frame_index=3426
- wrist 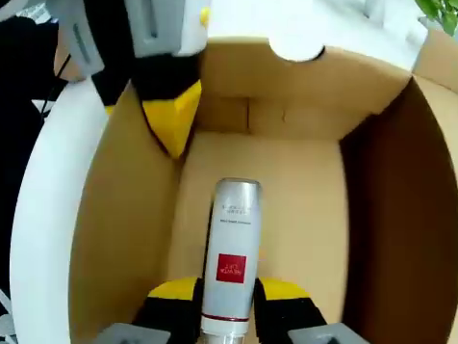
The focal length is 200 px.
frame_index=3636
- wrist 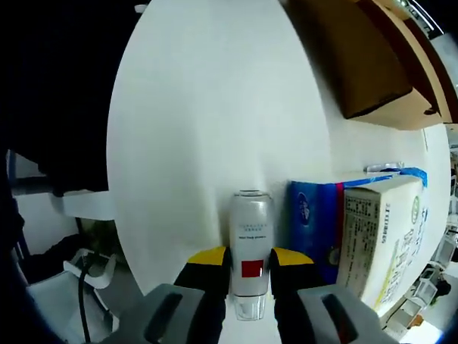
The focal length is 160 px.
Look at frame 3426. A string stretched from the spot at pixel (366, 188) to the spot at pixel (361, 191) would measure 5 millimetres.
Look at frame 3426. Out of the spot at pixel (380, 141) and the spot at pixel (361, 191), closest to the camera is the spot at pixel (380, 141).
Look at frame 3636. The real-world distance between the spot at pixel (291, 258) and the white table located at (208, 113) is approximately 128 millimetres.
